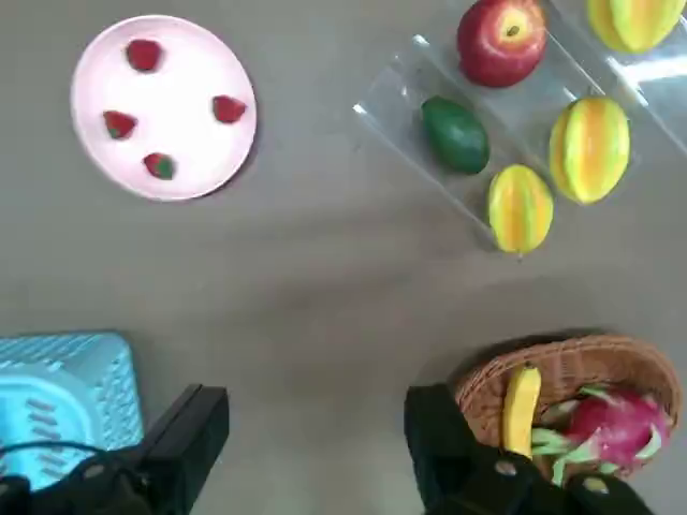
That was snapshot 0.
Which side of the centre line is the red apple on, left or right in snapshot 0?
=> Right
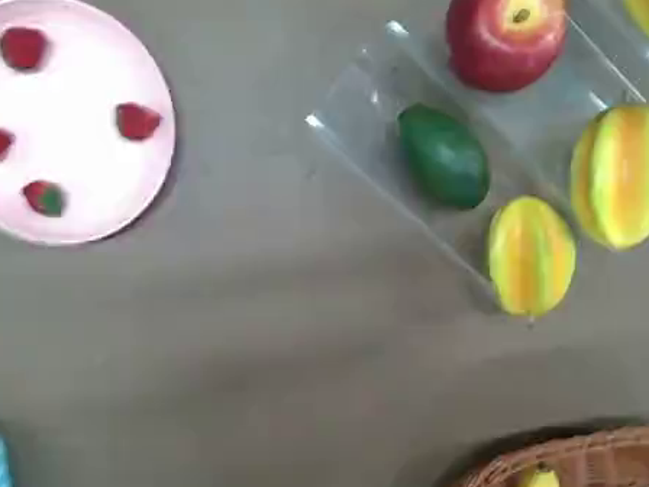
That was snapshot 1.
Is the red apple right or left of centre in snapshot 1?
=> Right
